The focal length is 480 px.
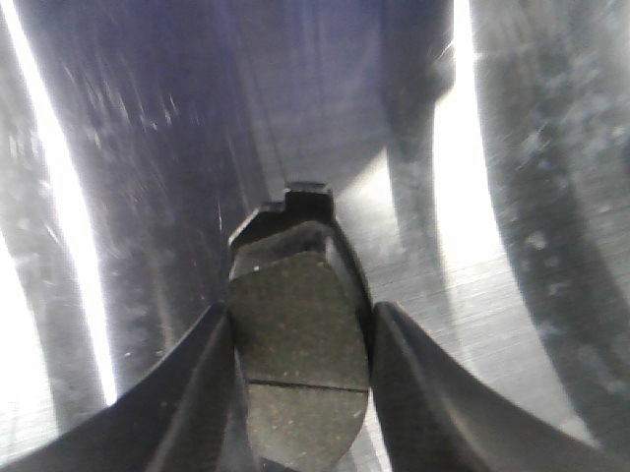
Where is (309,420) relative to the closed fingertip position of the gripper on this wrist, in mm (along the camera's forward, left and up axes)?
(1, -1, -21)

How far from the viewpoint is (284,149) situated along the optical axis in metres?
0.257

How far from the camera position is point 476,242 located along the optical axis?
0.260m

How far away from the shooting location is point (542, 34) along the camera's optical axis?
301 mm

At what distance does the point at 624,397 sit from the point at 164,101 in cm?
28.4

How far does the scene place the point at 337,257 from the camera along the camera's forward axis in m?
0.108

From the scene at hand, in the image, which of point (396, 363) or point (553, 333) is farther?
point (553, 333)

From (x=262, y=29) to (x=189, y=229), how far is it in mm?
121

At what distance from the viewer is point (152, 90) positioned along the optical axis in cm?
25.4

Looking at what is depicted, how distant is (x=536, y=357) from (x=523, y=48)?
0.593 ft

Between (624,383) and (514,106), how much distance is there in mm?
161

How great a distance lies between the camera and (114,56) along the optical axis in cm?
25.6

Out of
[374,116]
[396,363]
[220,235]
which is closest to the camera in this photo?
[396,363]

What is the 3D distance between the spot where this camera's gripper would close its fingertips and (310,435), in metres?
0.026

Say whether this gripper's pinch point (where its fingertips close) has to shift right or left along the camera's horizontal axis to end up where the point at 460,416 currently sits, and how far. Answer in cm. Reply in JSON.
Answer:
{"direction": "right", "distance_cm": 2.3}

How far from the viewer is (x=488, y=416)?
7.1 cm

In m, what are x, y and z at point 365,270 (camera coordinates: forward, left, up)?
(0.247, -0.032, -0.029)

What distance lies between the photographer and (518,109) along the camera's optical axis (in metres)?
0.285

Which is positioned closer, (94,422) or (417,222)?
(94,422)

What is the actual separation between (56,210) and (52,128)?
0.043 m

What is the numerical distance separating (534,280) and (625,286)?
54 millimetres

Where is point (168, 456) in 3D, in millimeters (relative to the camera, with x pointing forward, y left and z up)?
(60, 17, -30)

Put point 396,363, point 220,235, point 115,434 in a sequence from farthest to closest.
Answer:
point 220,235 > point 396,363 > point 115,434

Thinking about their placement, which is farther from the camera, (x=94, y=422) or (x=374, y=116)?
(x=374, y=116)

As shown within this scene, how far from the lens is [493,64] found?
290 mm

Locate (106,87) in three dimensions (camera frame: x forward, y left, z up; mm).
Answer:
(251, 101, 65)

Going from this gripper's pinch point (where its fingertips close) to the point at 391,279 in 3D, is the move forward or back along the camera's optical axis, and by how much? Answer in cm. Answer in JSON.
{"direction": "forward", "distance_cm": 12.7}
